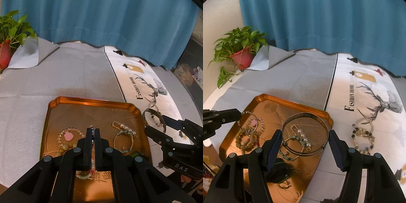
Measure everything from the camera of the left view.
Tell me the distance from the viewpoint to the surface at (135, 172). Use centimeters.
4.8 centimeters.
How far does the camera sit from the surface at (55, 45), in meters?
0.397 meters.
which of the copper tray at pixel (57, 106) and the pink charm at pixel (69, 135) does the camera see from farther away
The copper tray.
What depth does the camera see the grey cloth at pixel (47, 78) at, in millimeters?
284 millimeters.
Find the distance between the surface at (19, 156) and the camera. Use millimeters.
125 millimeters.
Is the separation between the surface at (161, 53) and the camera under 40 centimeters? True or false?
False.
